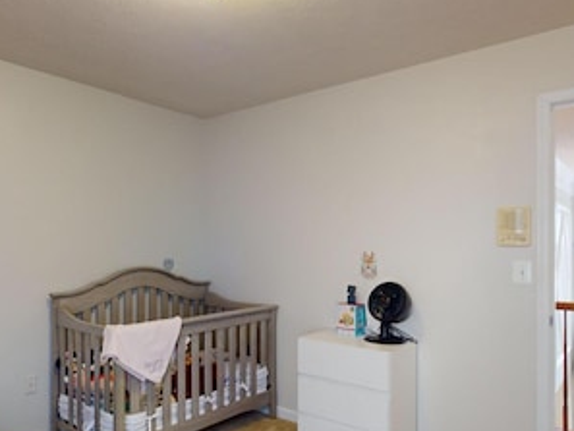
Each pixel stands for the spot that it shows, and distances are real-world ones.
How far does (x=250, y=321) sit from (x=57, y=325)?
125 cm

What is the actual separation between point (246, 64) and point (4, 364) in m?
2.25

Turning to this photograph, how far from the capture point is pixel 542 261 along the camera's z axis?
250 centimetres

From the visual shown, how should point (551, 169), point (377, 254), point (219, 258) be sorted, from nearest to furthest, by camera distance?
point (551, 169), point (377, 254), point (219, 258)

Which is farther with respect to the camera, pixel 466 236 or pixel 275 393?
pixel 275 393

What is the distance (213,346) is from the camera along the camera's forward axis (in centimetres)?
292

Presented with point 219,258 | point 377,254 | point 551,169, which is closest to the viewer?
point 551,169

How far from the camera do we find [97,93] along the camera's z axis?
3.10m

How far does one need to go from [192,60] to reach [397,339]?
1.98m

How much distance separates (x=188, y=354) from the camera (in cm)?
278

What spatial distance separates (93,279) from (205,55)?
161 cm

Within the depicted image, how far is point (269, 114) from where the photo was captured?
139 inches

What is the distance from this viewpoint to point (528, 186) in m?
2.55

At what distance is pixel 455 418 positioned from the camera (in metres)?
2.68

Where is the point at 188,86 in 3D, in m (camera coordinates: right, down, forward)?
(-0.67, -0.85, 3.09)

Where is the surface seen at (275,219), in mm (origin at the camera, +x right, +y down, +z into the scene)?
(-108, 37, 3484)

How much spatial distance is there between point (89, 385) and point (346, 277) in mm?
1719

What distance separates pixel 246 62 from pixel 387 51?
30.5 inches

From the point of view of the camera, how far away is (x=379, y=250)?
2999 millimetres

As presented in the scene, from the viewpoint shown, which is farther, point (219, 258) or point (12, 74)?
point (219, 258)

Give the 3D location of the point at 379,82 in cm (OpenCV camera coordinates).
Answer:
(55, -81, 304)

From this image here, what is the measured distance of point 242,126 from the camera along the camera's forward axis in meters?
3.69

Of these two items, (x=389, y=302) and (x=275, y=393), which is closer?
(x=389, y=302)
